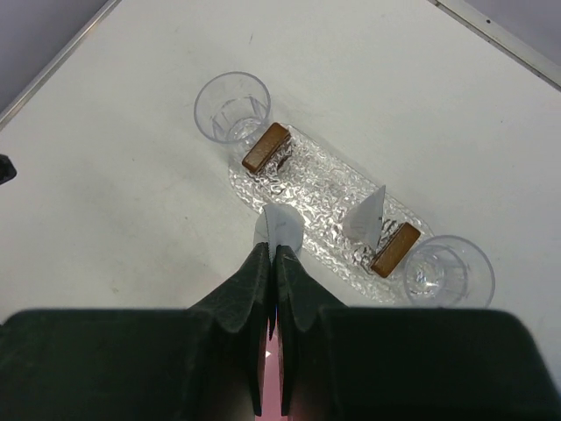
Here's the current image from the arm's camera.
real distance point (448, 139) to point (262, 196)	9.6 in
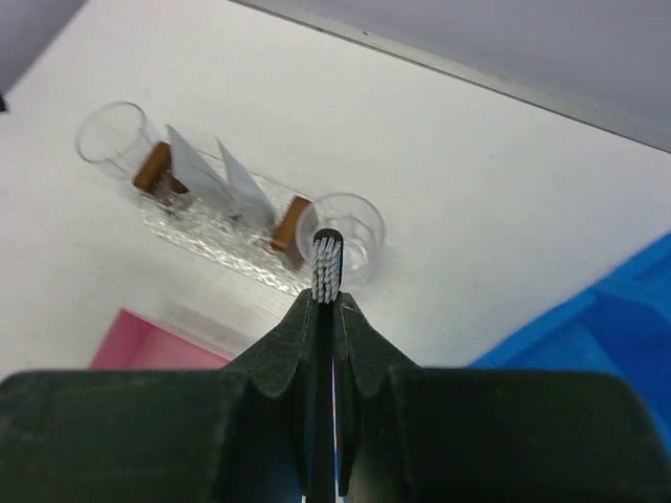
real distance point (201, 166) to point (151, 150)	4.4 in
